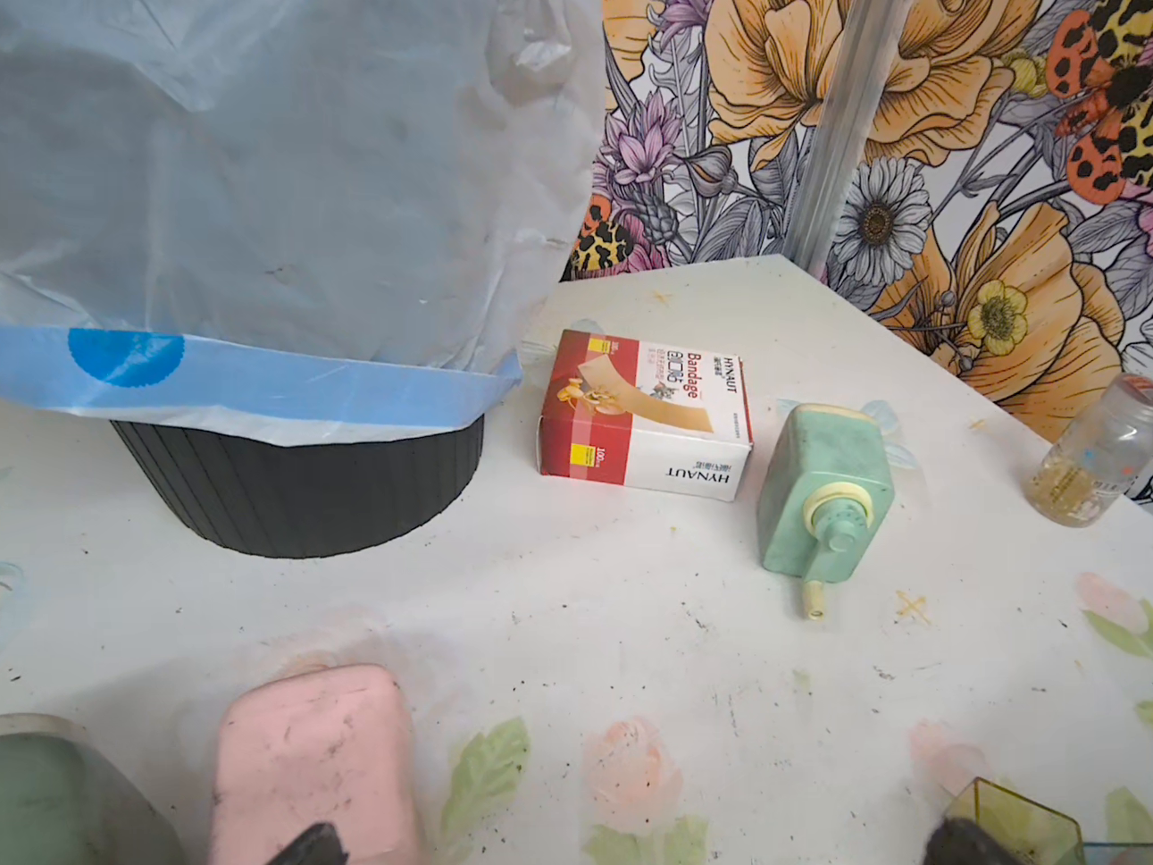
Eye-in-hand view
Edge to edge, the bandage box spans 132 millimetres.
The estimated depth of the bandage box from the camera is 386 millimetres.
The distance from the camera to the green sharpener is 311 millimetres.
